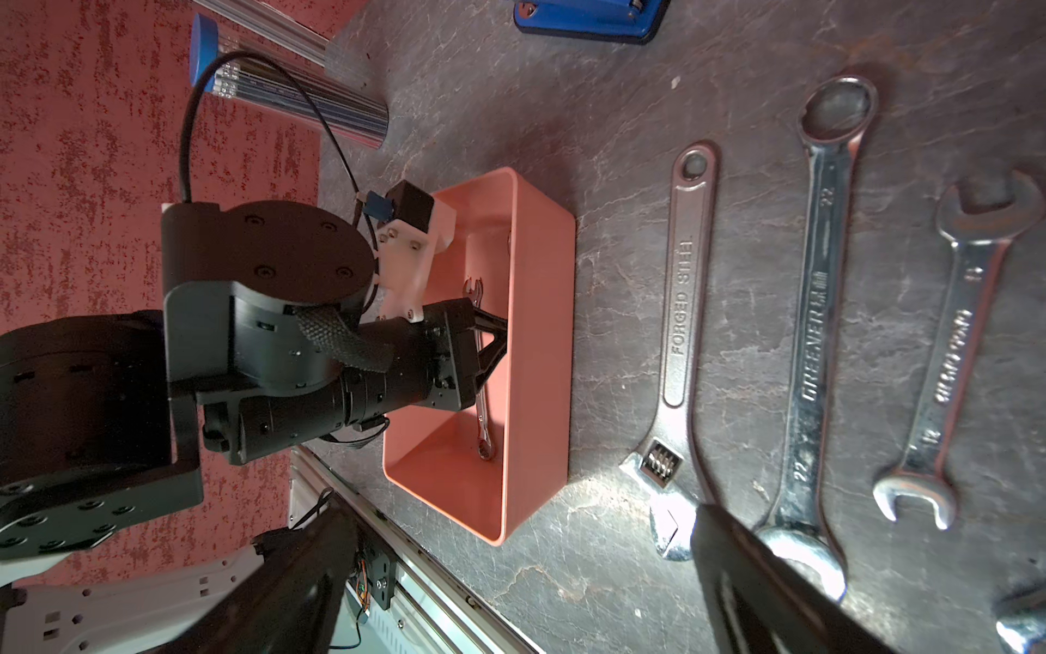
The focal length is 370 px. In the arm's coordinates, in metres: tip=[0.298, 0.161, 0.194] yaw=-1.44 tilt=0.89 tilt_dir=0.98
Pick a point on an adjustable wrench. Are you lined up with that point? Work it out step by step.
Adjustable wrench: at (682, 318)
Going straight down, the gripper lands at: (720, 428)
Offset right in the picture ≈ -0.019 m
Offset up in the picture ≈ 0.066 m
Picture right, in the arm's axes = (cos(yaw), sin(yaw)) = (cos(-1.44), sin(-1.44)) = (0.130, -0.991)
Picture up, in the arm's axes = (-sin(yaw), cos(yaw)) = (0.991, 0.130)
Move = offset right × picture right + offset up × picture up = -0.019 × (0.130, -0.991) + 0.066 × (0.991, 0.130) = (0.063, 0.027) m
New position = tip + move = (0.298, 0.161) + (0.063, 0.027) = (0.361, 0.188) m
Distance to move = √(0.063² + 0.027²) = 0.069 m
Lined up (within 0.02 m)? 0.069 ≥ 0.02, so no
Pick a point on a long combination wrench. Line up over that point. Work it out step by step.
Long combination wrench: at (816, 318)
Going straight down, the gripper lands at: (720, 428)
Offset right in the picture ≈ 0.051 m
Offset up in the picture ≈ 0.062 m
Picture right, in the arm's axes = (cos(yaw), sin(yaw)) = (cos(-1.44), sin(-1.44)) = (0.130, -0.991)
Picture up, in the arm's axes = (-sin(yaw), cos(yaw)) = (0.991, 0.130)
Move = offset right × picture right + offset up × picture up = 0.051 × (0.130, -0.991) + 0.062 × (0.991, 0.130) = (0.068, -0.042) m
New position = tip + move = (0.298, 0.161) + (0.068, -0.042) = (0.366, 0.119) m
Distance to move = √(0.068² + (-0.042)²) = 0.080 m
Lined up before the move (within 0.02 m)? 0.080 ≥ 0.02, so no
